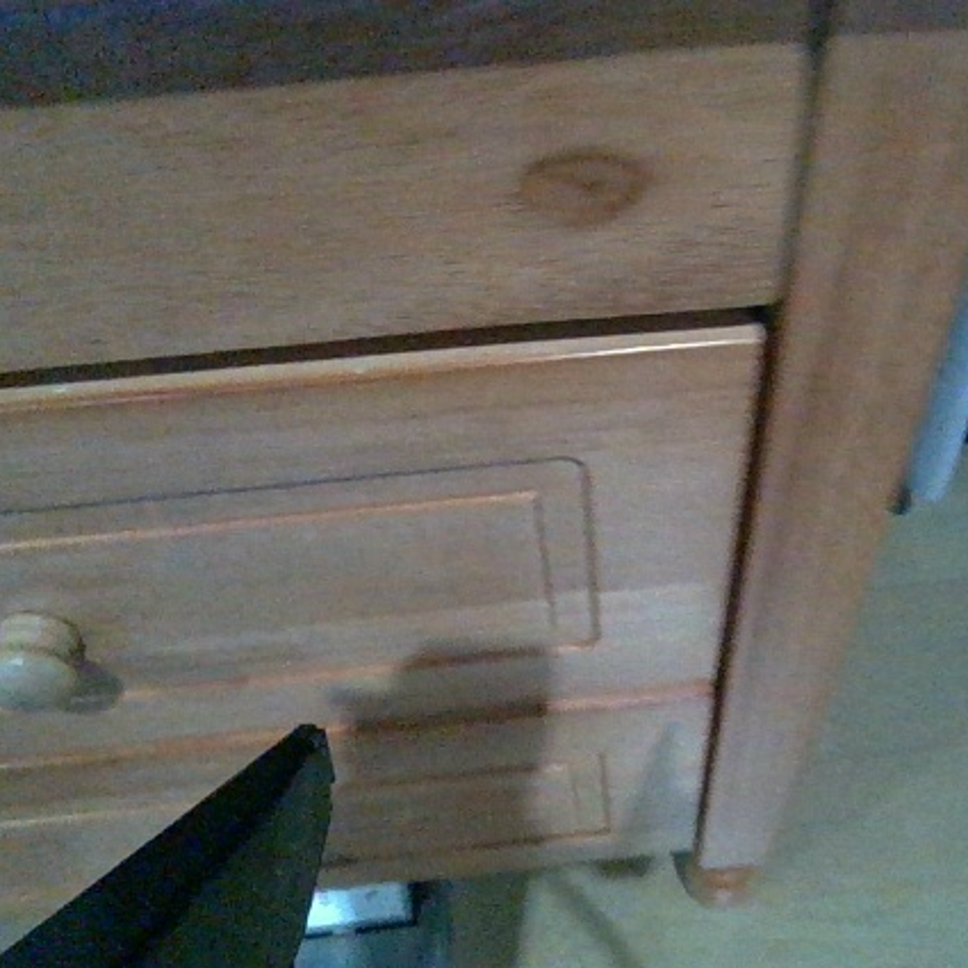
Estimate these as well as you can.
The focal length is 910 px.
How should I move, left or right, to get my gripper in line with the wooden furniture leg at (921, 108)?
Right.
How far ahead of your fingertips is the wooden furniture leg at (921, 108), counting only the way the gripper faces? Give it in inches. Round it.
Approx. 4 inches.
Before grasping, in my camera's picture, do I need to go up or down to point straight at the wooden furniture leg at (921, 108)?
Up.
